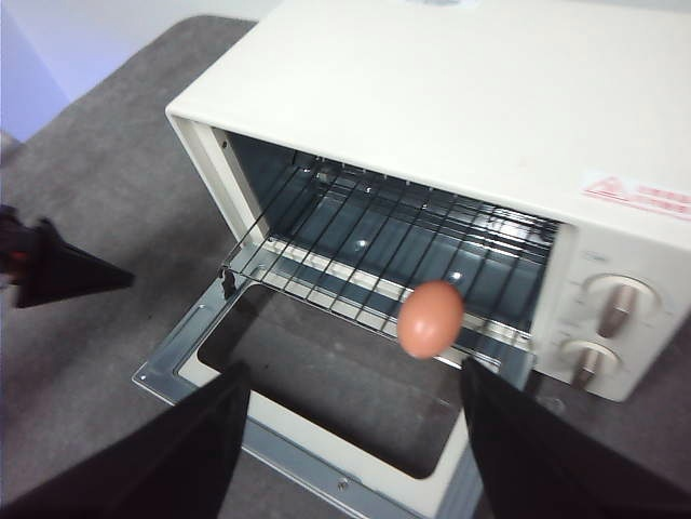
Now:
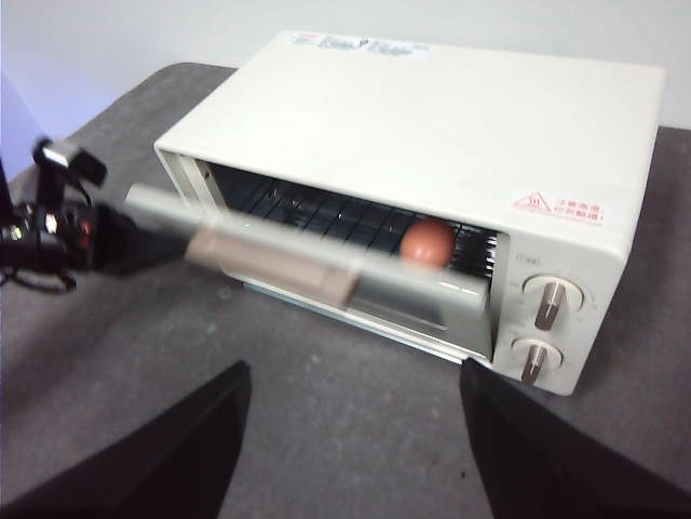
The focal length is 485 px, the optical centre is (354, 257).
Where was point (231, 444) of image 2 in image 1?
on the gripper
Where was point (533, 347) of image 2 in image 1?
[587, 351]
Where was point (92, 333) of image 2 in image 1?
[105, 308]
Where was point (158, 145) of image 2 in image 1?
[169, 110]
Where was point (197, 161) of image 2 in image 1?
[213, 129]
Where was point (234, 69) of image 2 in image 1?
[255, 23]
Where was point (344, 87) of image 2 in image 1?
[380, 44]
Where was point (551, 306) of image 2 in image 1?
[618, 311]
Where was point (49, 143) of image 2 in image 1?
moved
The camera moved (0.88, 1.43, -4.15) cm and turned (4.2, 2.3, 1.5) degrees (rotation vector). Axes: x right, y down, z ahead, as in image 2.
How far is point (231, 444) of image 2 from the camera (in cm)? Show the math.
Same point in image 1: it moves with the camera, so can't triangulate
Estimated depth: about 10.7 cm
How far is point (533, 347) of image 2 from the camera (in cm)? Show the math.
Same point in image 1: (587, 351)
Lens distortion: small
Corrected for the turn = (587, 351) rotated by (-4.2, -2.3, -1.5) degrees = (570, 380)
Parallax in x = 570 - 533 = 37 px
Pixels from centre = 570 - 354 = 216 px
Depth = (focal length * move right - pixels from centre * move ahead) / parallax = (485 * 0.88 - 216 * (-4.15)) / 37 = (426.8 - (-896.4)) / 37 = 1323.2 / 37 = 35.8 cm
